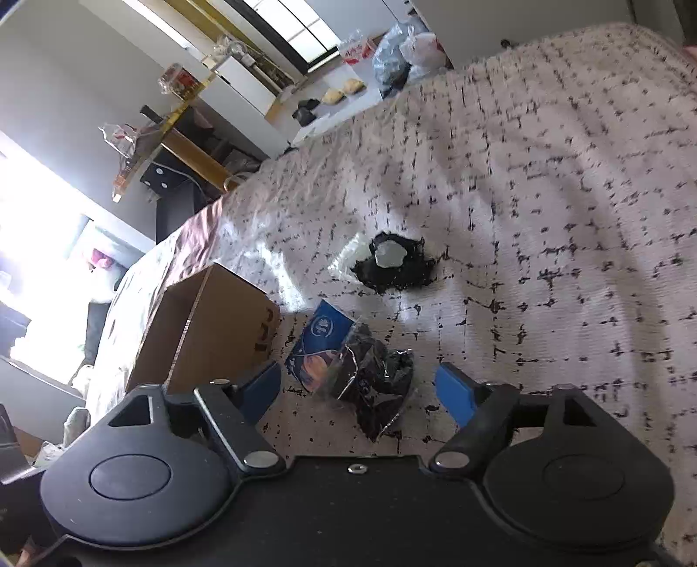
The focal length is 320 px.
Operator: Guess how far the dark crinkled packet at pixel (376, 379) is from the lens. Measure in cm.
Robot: 20.3
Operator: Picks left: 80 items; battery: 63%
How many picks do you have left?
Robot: 80 items
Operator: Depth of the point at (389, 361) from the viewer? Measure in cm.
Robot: 20.7
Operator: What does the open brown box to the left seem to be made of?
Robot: Cardboard
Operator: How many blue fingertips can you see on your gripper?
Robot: Two
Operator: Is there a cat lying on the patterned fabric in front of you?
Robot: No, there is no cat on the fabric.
